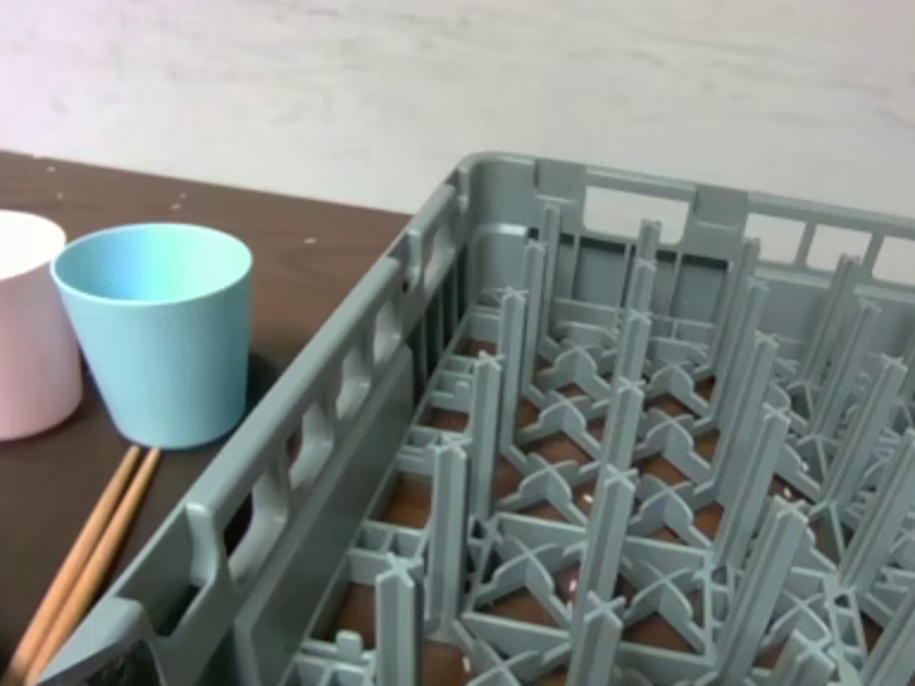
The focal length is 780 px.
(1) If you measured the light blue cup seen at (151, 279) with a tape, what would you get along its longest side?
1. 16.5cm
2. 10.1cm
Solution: 2.
